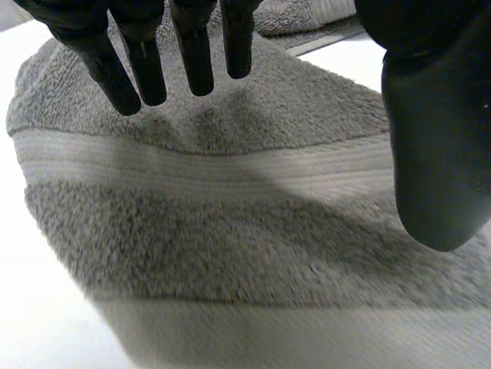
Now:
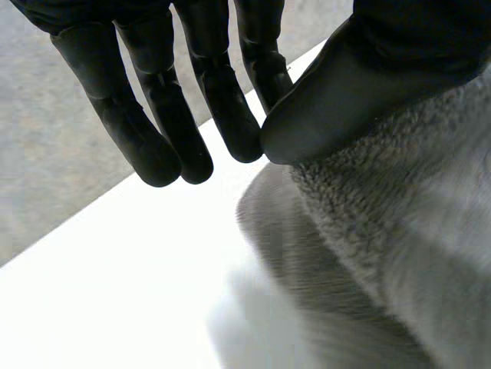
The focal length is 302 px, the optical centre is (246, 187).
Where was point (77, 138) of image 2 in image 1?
out of view
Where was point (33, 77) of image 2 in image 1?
out of view
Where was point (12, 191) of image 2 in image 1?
out of view
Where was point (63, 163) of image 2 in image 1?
out of view
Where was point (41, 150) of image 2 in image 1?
out of view
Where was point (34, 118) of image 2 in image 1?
out of view
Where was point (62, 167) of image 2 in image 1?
out of view
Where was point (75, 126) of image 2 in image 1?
out of view
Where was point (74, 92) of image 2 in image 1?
out of view
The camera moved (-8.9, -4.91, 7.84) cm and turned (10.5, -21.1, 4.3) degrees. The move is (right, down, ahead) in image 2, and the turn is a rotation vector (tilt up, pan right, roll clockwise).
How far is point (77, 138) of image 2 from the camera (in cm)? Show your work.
Same point in image 1: out of view, so can't triangulate
Estimated depth ≈ 62.5 cm
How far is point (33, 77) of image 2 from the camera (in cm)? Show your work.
Same point in image 1: out of view, so can't triangulate
Estimated depth ≈ 56.8 cm
